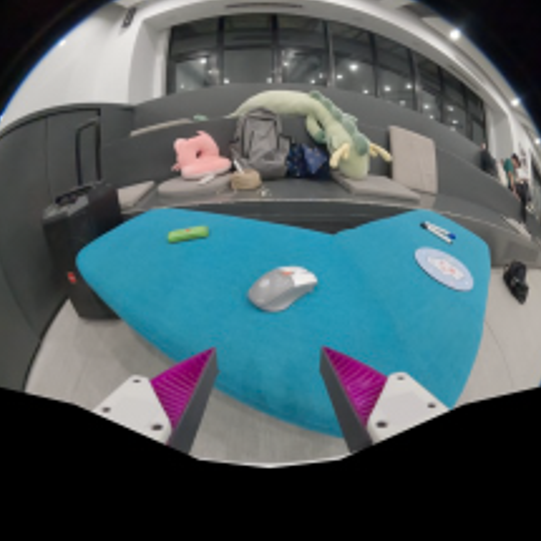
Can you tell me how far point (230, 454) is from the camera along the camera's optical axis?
45.5cm

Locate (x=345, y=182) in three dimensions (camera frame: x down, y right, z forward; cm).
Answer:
(-47.0, 40.4, 106.5)

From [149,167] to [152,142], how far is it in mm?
181

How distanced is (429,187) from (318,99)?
3.437 ft

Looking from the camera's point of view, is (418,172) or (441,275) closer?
(441,275)

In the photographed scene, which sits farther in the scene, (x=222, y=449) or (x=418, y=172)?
(x=418, y=172)

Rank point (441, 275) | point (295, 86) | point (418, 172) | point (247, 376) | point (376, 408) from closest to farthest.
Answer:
point (376, 408) < point (247, 376) < point (441, 275) < point (418, 172) < point (295, 86)

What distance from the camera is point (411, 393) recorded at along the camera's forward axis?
0.08m

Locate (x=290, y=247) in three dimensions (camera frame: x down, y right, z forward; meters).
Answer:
(-0.054, 0.048, 0.517)

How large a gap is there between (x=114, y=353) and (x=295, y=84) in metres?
2.18

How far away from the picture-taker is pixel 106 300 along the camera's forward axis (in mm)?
378

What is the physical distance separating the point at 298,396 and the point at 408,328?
21.2 cm

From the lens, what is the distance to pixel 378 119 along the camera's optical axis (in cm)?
146.7

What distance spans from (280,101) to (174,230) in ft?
3.76

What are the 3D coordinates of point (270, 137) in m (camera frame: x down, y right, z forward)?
(-0.751, 0.001, 1.081)

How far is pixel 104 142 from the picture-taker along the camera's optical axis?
3.408ft

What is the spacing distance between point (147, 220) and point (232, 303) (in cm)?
56.4

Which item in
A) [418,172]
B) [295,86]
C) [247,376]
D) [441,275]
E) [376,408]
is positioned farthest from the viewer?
[295,86]

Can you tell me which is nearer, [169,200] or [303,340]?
[303,340]

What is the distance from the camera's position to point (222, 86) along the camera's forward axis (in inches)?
51.87

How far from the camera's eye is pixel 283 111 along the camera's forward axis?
3.717 feet

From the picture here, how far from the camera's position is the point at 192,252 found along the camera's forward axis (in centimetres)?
50.1

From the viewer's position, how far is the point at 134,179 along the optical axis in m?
1.24
